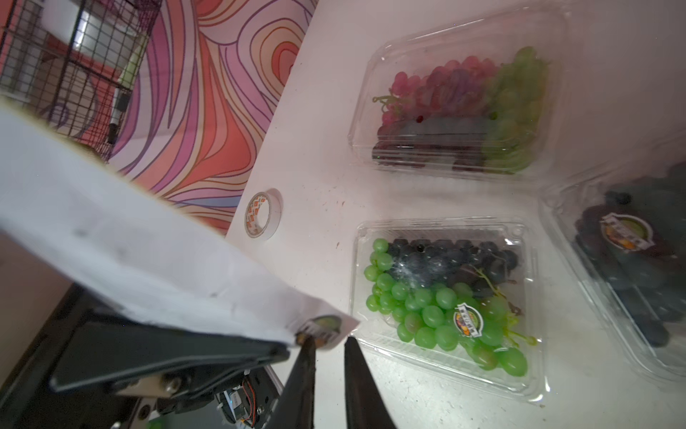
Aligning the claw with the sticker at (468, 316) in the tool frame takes 11.3 centimeters to the right and 7.3 centimeters down.
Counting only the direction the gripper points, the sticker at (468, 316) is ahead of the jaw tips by 8.2 centimeters.
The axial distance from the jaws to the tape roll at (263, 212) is 39.2 centimeters.
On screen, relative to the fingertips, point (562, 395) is lower.
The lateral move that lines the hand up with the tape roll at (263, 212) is 14.8 centimeters to the left.
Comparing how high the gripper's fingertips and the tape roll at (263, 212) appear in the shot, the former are lower.
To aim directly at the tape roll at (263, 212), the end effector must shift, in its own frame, down.
